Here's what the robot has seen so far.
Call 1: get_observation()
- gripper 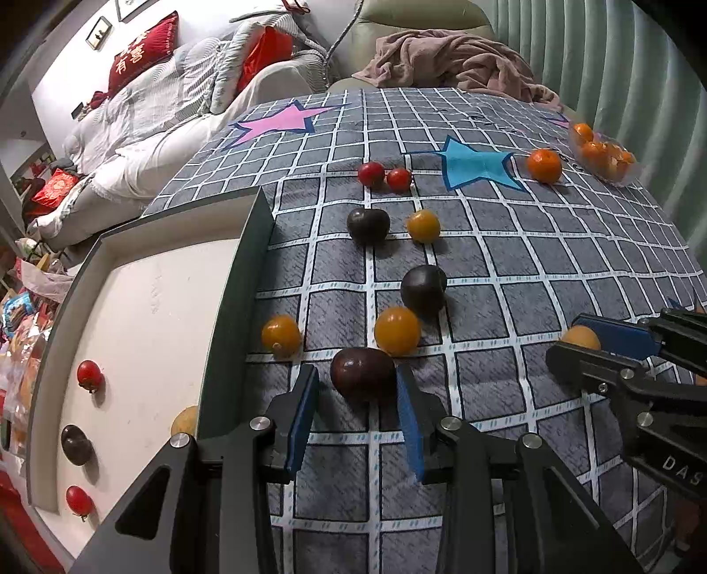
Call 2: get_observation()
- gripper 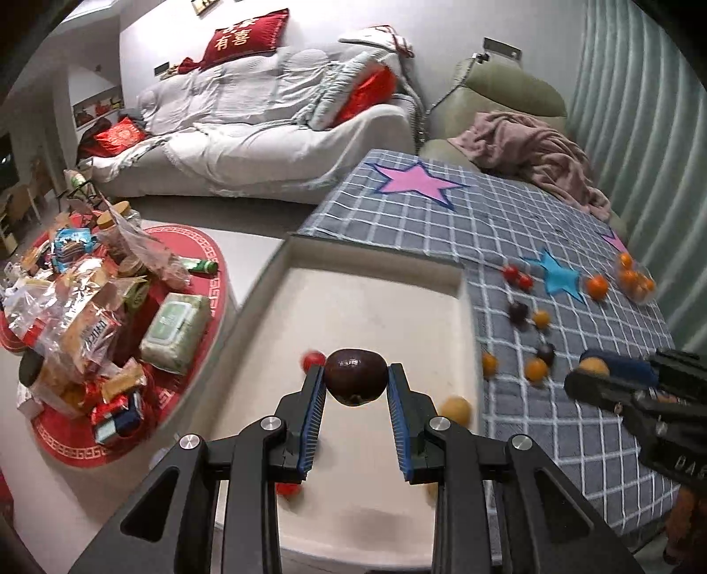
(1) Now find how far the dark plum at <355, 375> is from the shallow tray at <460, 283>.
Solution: 22.3 centimetres
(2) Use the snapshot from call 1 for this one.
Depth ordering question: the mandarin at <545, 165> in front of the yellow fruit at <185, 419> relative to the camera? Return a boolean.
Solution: False
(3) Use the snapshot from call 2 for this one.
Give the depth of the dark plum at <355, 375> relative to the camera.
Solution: 10.5 centimetres
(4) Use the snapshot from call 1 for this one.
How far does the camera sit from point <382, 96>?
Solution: 40.7 centimetres
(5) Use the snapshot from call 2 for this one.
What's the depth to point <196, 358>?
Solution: 40.8 centimetres
